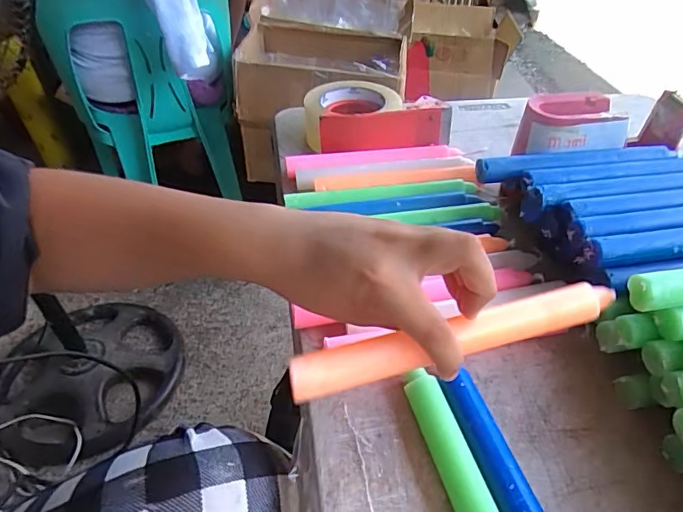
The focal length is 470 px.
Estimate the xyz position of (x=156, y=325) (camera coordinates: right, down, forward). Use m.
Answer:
(-0.475, 0.180, 1.273)

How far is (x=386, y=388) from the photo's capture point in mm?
336

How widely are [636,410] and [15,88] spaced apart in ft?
5.691

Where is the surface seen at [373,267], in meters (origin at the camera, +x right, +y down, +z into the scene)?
(0.017, 0.006, 0.247)

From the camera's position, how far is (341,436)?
312mm

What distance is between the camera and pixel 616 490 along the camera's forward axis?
0.282m

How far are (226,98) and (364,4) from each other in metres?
0.491

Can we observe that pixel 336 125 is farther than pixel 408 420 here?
Yes

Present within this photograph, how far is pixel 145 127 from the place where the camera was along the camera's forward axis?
1.178 m

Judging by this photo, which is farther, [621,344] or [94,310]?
[94,310]

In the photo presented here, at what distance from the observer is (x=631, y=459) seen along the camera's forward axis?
295 mm

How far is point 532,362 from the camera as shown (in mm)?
351

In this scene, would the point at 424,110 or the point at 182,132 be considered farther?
the point at 182,132

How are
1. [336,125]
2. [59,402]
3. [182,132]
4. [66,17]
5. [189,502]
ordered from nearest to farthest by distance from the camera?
[189,502] < [336,125] < [66,17] < [59,402] < [182,132]

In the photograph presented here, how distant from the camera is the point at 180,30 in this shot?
3.072ft

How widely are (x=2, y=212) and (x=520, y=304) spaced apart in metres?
0.306

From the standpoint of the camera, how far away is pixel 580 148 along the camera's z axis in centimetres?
43.4

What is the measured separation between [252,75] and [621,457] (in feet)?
3.288

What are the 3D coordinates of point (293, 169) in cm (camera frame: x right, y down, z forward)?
(-4.9, -9.2, 50.8)

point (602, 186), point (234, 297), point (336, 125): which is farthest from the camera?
point (234, 297)

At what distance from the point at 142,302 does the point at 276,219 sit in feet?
3.816

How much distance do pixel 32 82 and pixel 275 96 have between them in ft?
2.868

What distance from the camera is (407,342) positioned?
260 mm
